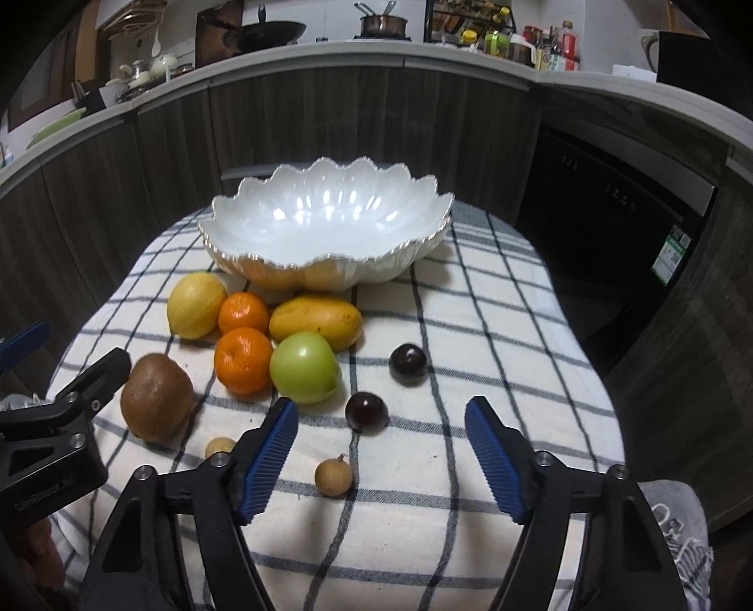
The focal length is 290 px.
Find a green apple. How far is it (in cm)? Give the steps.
Location: (304, 370)
Opposite edges: (287, 337), (321, 400)
Size in pixels = sqrt((321 - 287)**2 + (400 - 337)**2) = 72 px
Physical size ~ 4.6 cm
Depth = focal length * physical size / size in pixels = 290 * 4.6 / 72 = 18.5 cm
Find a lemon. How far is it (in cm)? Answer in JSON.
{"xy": [197, 298], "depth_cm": 20.6}
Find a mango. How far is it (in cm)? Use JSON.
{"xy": [330, 317], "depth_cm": 21.4}
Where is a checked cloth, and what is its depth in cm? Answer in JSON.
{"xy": [419, 535], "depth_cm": 13.5}
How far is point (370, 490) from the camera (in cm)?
15.5
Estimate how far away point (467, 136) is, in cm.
68.1
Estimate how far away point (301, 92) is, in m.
0.602
